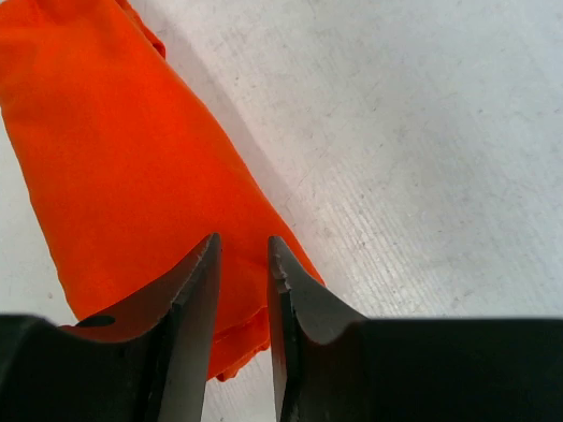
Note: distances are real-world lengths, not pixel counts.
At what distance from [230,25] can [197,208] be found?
13.2 cm

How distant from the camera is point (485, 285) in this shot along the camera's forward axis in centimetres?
23.3

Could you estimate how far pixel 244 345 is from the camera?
0.184 m

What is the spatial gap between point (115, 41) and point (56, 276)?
0.145 meters

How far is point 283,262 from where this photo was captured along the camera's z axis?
11.7 centimetres

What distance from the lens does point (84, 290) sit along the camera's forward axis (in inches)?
7.61

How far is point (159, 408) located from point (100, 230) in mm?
136

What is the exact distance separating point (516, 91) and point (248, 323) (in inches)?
7.66

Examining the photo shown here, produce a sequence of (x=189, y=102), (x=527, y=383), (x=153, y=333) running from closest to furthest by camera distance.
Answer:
(x=527, y=383), (x=153, y=333), (x=189, y=102)

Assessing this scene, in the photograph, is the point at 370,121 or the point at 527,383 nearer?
the point at 527,383

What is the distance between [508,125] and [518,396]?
0.794 ft

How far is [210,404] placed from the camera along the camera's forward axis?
9.39 inches

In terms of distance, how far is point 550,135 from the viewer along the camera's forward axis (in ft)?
0.775

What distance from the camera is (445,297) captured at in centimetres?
23.4

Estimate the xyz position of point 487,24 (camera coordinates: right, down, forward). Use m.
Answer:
(0.118, -0.108, 0.243)

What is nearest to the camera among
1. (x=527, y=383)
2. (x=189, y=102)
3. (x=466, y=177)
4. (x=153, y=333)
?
(x=527, y=383)

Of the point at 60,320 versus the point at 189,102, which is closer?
the point at 189,102

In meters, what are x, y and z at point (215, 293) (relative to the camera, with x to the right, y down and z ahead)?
(-0.024, 0.029, 0.149)

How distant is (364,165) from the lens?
242 mm

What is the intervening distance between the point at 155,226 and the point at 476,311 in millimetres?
174

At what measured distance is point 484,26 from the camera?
0.243 m

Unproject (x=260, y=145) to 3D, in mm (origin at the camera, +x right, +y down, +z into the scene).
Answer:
(-13, -39, 247)

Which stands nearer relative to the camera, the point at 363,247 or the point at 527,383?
the point at 527,383
